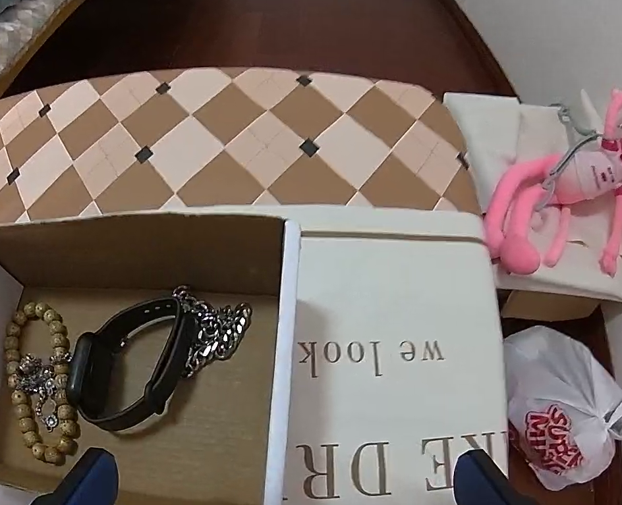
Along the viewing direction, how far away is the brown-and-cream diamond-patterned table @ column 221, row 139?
roughly 0.293 m

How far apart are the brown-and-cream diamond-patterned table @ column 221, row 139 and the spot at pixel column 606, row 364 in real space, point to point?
roughly 0.786 m

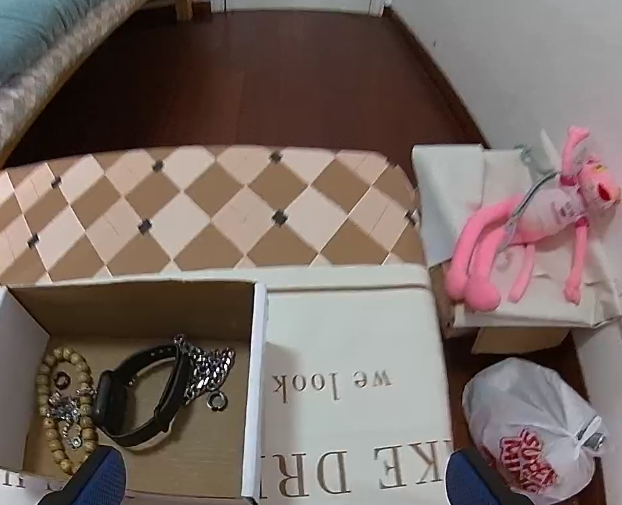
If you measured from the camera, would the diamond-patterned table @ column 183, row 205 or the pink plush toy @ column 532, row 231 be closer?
the diamond-patterned table

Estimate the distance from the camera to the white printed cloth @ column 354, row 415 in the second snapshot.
roughly 0.257 m

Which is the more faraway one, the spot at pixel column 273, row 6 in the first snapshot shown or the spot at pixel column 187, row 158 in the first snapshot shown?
the spot at pixel column 273, row 6 in the first snapshot shown

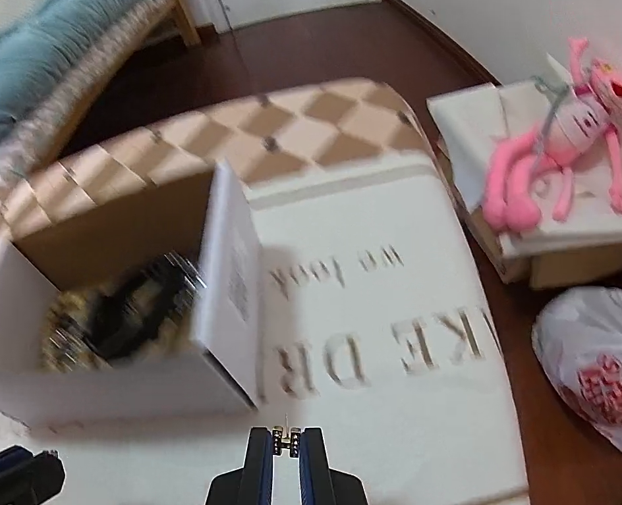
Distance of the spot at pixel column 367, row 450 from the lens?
roughly 0.177 m

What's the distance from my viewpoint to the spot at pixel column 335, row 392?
roughly 0.200 m

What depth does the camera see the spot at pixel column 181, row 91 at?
roughly 1.601 m

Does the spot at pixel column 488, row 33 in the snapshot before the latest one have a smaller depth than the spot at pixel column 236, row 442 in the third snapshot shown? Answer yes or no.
no

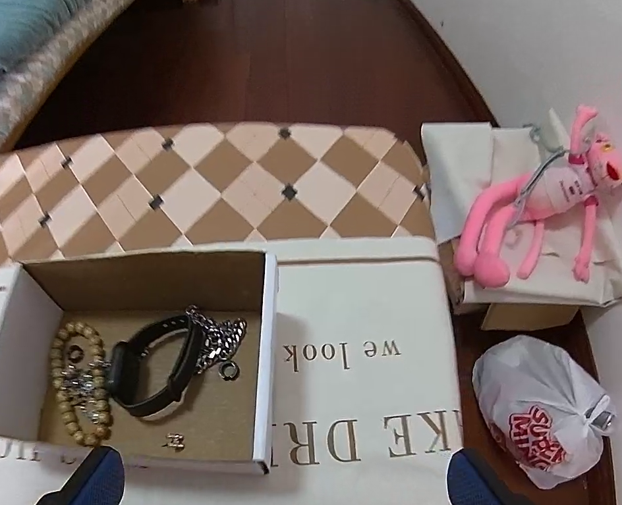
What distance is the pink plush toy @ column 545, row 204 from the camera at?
roughly 0.685 m

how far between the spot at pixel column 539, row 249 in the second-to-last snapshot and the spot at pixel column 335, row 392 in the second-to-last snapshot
roughly 0.496 m

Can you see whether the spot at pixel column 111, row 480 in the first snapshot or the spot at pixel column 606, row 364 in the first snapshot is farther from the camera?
the spot at pixel column 606, row 364 in the first snapshot

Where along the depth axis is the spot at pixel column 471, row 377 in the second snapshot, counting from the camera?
roughly 0.755 m

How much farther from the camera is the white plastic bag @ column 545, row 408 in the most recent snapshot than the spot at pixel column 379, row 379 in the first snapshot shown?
0.328 m

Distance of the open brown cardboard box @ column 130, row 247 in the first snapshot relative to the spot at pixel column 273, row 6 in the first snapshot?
roughly 1.480 m

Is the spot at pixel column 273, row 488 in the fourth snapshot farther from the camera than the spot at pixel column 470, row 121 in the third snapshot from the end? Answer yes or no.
no

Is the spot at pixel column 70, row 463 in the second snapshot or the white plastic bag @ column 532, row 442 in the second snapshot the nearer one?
the spot at pixel column 70, row 463 in the second snapshot

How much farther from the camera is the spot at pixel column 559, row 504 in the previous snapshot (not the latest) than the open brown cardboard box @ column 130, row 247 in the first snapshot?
0.270 m

